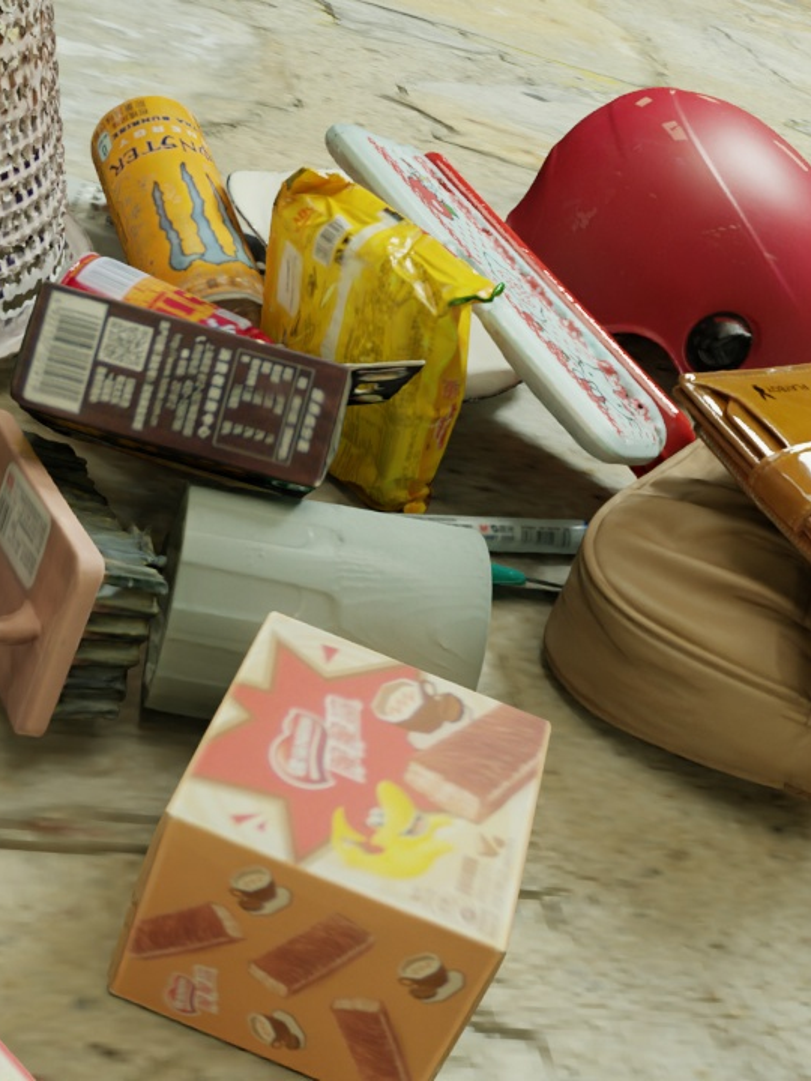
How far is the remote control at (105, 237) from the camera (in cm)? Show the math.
Edge pixels: (69, 198), (273, 198)
True size across the line of sight ≈ 10.8 cm
Apparent size = 273 - 69 = 204 px
Focal length ≈ 1380 px
Distance = focal length · true size / apparent size = 1380 · 10.8 / 204 = 73.1 cm
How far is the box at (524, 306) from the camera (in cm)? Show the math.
Edge pixels: (354, 125), (662, 463)
True size across the line of sight ≈ 21.4 cm
Apparent size = √((662 - 354)² + (463 - 125)²) = 457 px
Distance = focal length · true size / apparent size = 1380 · 21.4 / 457 = 64.6 cm
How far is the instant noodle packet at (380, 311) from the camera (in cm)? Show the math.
Edge pixels: (369, 190), (369, 506)
True size across the line of sight ≈ 13.6 cm
Apparent size = 506 - 190 = 316 px
Distance = focal length · true size / apparent size = 1380 · 13.6 / 316 = 59.4 cm
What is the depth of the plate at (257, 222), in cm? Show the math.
Edge pixels: (226, 175), (509, 388)
True size across the line of sight ≈ 18.1 cm
Apparent size = √((509 - 226)² + (388 - 175)²) = 354 px
Distance = focal length · true size / apparent size = 1380 · 18.1 / 354 = 70.6 cm
